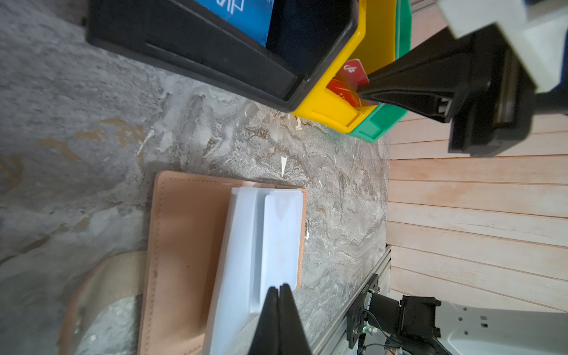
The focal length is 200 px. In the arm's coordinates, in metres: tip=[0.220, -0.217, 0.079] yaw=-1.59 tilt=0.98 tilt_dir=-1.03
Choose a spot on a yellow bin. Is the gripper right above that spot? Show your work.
Yellow bin: at (322, 107)
Going straight down, the gripper lands at: (219, 267)
Error right in the image ≈ 0.089 m
Error up in the image ≈ 0.110 m
Image right, in the arm's axes = (cos(yaw), sin(yaw)) = (cos(-1.59), sin(-1.59)) = (-0.019, -1.000)
Image up, in the arm's axes = (-sin(yaw), cos(yaw)) = (1.000, -0.019)
Move = error right * image right + error up * image up = 0.089 * (-0.019, -1.000) + 0.110 * (1.000, -0.019) = (0.108, -0.091) m
Target = tip + move = (0.220, -0.217) + (0.108, -0.091) = (0.328, -0.308) m
Length of the move = sqrt(0.108^2 + (-0.091)^2) = 0.141 m
Lined up (within 0.02 m)? 0.141 >= 0.02, so no
